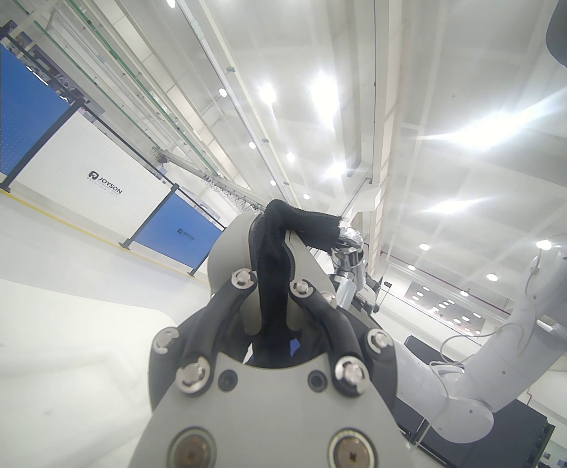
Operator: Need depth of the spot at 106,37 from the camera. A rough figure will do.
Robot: Approx. 386 centimetres.
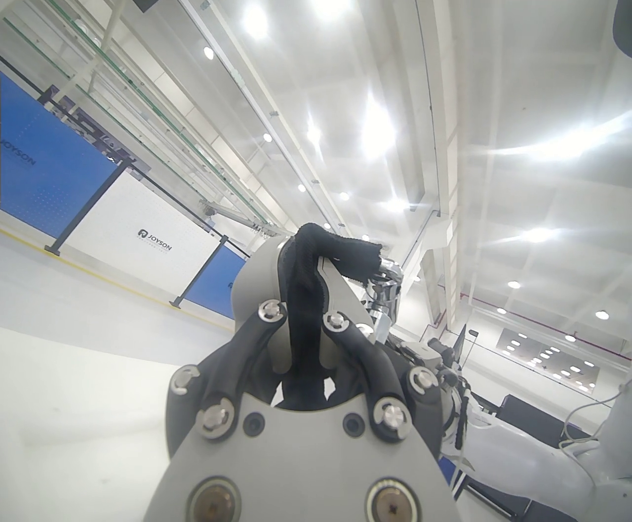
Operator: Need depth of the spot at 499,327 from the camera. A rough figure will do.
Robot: Approx. 580 centimetres.
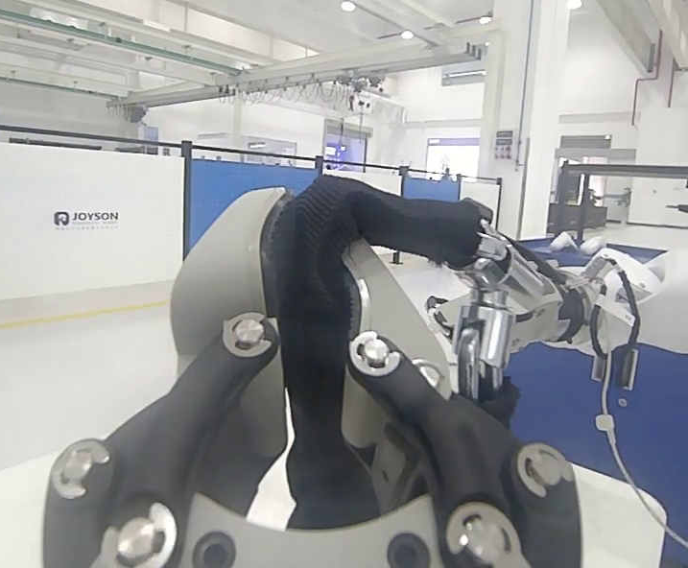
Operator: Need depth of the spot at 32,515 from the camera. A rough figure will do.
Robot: Approx. 46 centimetres.
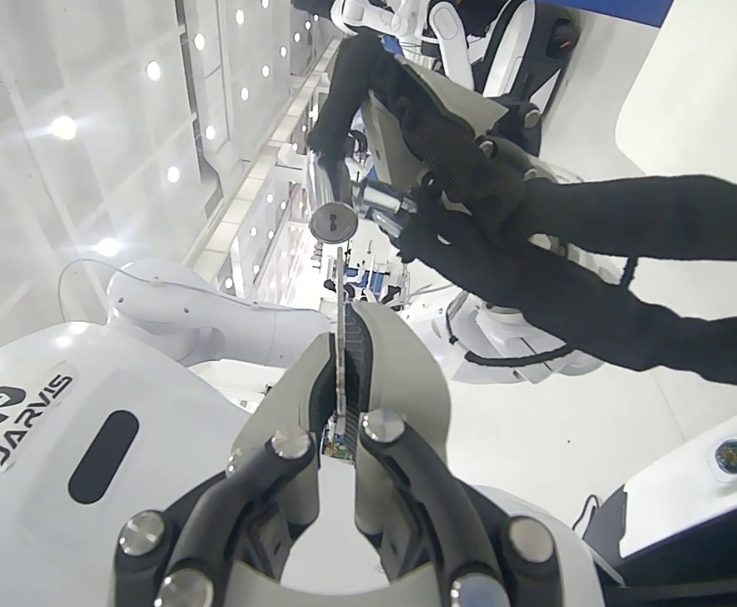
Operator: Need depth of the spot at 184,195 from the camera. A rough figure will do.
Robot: Approx. 486 centimetres.
